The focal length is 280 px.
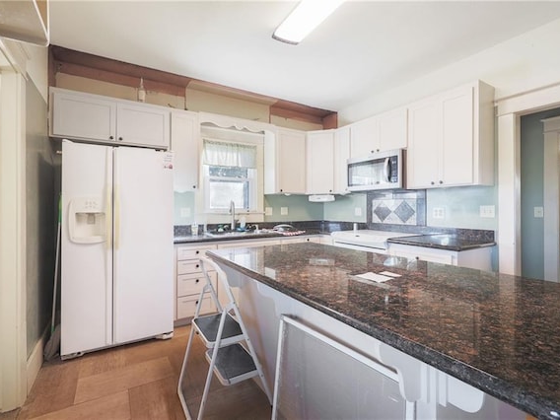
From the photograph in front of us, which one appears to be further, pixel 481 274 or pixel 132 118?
pixel 132 118

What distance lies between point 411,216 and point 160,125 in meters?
2.98

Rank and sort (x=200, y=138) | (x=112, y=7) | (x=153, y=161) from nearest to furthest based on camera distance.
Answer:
(x=112, y=7), (x=153, y=161), (x=200, y=138)

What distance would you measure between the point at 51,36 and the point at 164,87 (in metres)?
1.09

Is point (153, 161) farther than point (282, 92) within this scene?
No

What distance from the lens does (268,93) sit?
3.54 m

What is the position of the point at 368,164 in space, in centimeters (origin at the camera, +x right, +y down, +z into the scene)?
(104, -54, 338)

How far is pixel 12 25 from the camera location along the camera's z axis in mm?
750

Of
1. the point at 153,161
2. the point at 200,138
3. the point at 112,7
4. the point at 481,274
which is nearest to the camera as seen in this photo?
the point at 481,274

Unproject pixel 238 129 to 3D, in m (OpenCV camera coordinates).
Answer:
(-0.55, -1.04, 3.66)

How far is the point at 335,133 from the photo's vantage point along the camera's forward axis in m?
3.92

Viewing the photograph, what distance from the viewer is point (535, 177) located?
3323 mm

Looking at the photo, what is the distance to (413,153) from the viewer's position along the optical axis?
2991 mm

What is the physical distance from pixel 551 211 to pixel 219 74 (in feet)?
12.9

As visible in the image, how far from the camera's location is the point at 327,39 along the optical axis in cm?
244

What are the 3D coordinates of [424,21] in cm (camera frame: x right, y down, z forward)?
(111, -145, 221)

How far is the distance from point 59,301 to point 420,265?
3059 millimetres

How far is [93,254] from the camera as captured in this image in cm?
226

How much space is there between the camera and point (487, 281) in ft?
3.69

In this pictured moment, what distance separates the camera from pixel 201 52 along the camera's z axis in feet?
8.52

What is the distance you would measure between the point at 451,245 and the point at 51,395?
3.09m

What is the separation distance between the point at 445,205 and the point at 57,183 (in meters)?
3.93
